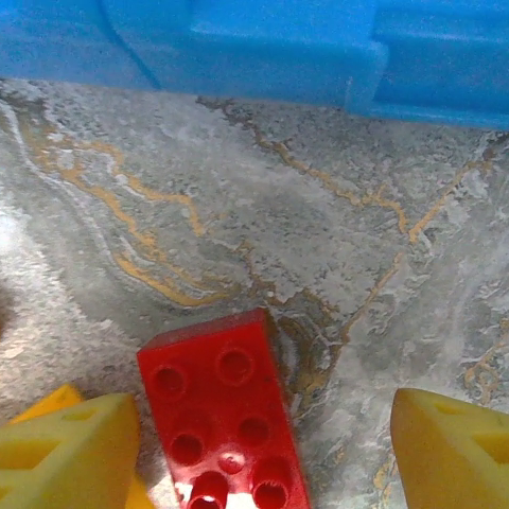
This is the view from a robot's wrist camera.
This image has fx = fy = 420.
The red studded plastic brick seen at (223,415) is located 0.01 metres from the end effector's fingertips.
